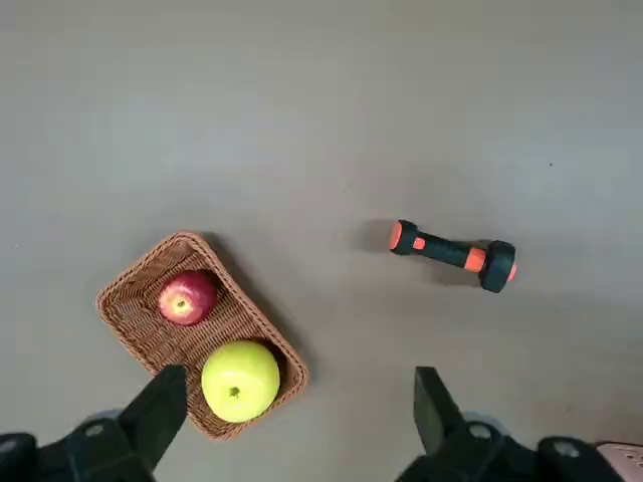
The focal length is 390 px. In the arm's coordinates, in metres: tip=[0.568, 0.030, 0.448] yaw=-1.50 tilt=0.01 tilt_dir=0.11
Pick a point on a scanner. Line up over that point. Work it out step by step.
Scanner: pixel (454, 254)
Going straight down, the gripper lands at: (323, 246)
Gap right in the picture ≈ 0.180 m
Gap up in the picture ≈ -0.004 m
Picture right, in the arm's axes = (cos(yaw), sin(yaw)) = (cos(-1.50), sin(-1.50)) = (0.071, -0.997)
Picture up, in the arm's axes = (-sin(yaw), cos(yaw)) = (0.997, 0.071)
Move = gap right × picture right + gap up × picture up = 0.180 × (0.071, -0.997) + (-0.004) × (0.997, 0.071) = (0.009, -0.180) m
Goal = tip + move = (0.568, 0.030) + (0.009, -0.180) = (0.577, -0.150) m
Length of the move = √(0.009² + (-0.180)²) = 0.180 m
Already lined up (within 0.02 m)? 0.180 ≥ 0.02, so no
